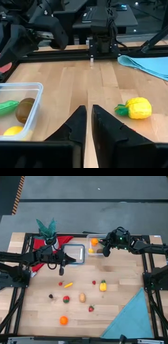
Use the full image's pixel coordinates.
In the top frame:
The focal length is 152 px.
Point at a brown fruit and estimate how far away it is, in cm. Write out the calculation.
Location: (25, 109)
Opposite edges: (18, 121), (29, 97)
Span in the image = √((29 - 18)² + (121 - 97)²) = 26 px
Actual span ≈ 5.8 cm
Depth = focal length × actual span / span in the image = 152 × 5.8 / 26 = 33.9 cm
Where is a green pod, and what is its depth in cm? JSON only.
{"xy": [1, 108], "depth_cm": 37.3}
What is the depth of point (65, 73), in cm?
54.1
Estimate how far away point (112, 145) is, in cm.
6.2
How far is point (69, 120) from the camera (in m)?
0.080
